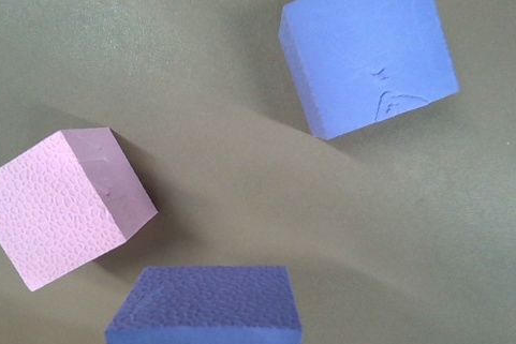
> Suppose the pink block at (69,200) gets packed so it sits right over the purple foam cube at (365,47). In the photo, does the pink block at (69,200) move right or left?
right
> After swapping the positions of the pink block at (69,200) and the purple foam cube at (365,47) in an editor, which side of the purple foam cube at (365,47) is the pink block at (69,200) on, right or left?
right
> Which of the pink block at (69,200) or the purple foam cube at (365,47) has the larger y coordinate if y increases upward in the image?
the purple foam cube
